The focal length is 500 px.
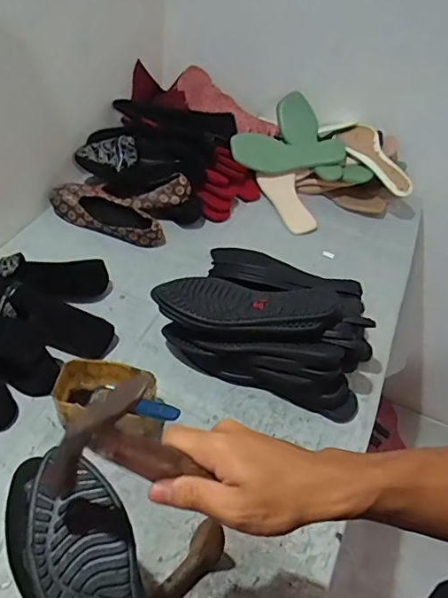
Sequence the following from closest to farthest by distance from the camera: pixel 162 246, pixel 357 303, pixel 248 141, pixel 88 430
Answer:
pixel 88 430 → pixel 357 303 → pixel 162 246 → pixel 248 141

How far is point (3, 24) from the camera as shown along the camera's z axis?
0.73 metres

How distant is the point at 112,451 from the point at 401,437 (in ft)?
4.47

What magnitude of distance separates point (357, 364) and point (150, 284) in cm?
36.4

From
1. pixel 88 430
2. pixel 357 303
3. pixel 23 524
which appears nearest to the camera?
pixel 88 430

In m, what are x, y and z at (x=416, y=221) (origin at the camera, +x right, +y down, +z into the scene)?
(0.404, -0.163, 1.057)

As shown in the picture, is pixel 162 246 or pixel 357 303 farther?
pixel 162 246

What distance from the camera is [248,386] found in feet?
2.42

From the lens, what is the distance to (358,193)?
1.04 metres

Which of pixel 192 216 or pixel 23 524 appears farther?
pixel 192 216

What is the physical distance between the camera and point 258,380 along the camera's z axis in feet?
2.38

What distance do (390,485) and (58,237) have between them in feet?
2.49

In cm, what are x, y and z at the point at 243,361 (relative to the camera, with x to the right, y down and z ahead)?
(2.8, 8.7, 70.2)

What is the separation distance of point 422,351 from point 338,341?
2.676 ft

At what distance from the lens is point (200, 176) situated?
0.99m

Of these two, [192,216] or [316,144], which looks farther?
[316,144]

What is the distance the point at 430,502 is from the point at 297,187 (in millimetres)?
807

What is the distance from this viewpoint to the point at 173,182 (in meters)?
0.93

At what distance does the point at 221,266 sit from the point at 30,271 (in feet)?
1.02

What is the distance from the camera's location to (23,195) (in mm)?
893

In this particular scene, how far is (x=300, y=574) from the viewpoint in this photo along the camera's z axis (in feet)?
1.87

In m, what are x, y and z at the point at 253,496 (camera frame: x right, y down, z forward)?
(0.019, 0.129, 0.333)

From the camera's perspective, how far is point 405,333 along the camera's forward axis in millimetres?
1344
